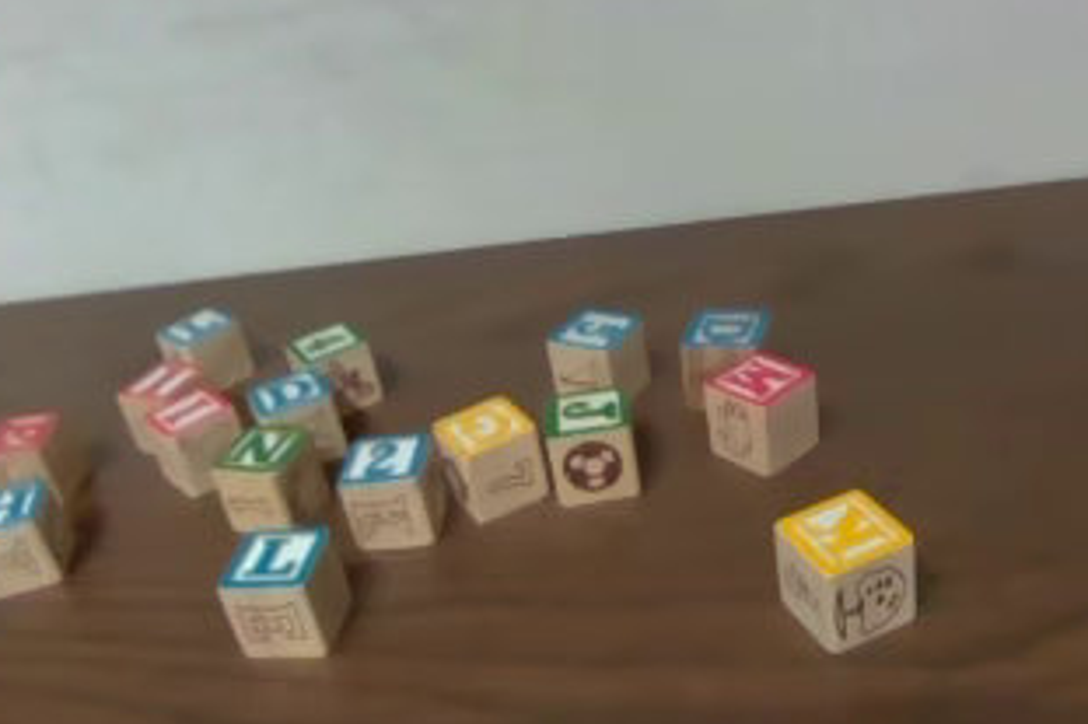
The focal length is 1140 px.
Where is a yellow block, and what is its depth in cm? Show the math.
Pixel: (841, 529)
Edges: (801, 551), (885, 515)
Size in pixels = sqrt((885 - 801)^2 + (551 - 515)^2) = 91 px
Actual size ≈ 2.8 cm
Depth = focal length * actual size / size in pixels = 1140 * 2.8 / 91 = 35.1 cm
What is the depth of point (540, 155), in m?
0.610
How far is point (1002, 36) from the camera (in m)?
0.551
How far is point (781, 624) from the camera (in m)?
0.347
